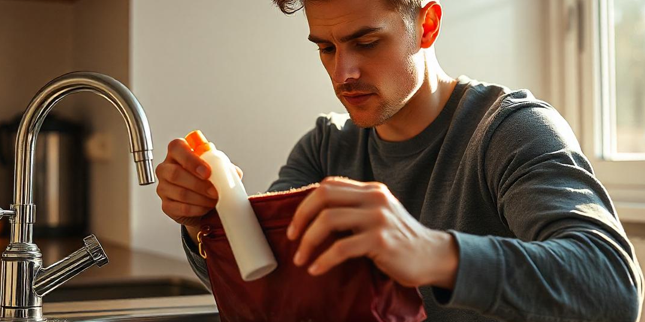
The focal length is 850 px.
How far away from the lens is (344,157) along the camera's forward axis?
5.31 feet

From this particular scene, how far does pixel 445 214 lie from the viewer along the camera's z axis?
1.33 metres

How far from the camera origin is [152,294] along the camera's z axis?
64.6 inches

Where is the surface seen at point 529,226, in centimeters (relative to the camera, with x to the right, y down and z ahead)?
(24, 8, 101)

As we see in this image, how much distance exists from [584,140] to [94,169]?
1.43m

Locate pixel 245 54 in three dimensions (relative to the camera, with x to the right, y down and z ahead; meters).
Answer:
(-0.20, -0.27, 2.17)

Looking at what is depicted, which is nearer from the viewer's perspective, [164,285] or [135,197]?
[164,285]

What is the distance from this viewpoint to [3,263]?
3.54 ft

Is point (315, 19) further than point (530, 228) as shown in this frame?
Yes

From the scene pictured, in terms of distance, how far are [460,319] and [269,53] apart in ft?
3.65

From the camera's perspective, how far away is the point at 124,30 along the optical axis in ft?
6.83

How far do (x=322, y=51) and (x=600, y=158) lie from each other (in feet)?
4.67

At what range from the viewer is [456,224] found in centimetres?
131

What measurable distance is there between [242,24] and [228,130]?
0.27m

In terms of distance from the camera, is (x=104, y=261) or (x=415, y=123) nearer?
(x=104, y=261)

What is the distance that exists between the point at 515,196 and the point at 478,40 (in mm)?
1508

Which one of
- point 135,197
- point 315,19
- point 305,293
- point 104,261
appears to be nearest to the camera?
point 305,293

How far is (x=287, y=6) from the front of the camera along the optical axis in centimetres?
148

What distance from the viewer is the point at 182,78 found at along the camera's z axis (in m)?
2.09

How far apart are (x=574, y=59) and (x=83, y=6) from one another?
4.76 ft

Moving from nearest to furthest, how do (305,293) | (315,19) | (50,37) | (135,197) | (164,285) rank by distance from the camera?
(305,293), (315,19), (164,285), (135,197), (50,37)

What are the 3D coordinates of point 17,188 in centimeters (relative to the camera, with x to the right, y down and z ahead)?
(-39, 3, 108)

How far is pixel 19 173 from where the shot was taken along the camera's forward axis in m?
1.07
